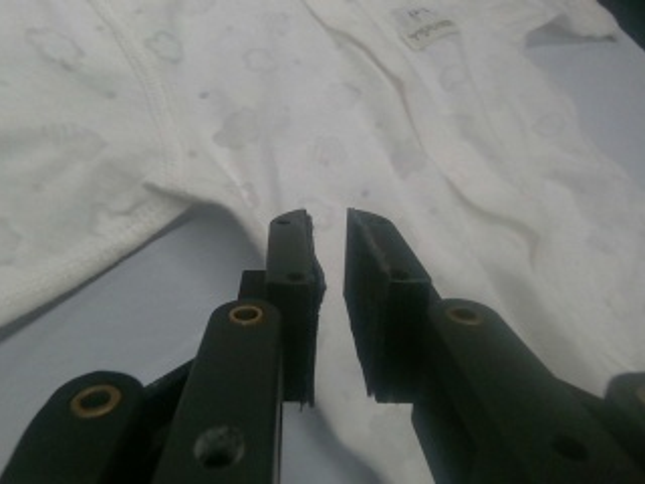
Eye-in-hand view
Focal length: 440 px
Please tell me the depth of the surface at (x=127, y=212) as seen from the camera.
0.123 m.
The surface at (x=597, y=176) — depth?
0.225 m.
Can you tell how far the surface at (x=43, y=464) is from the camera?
0.045 m.
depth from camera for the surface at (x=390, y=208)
0.167 m.
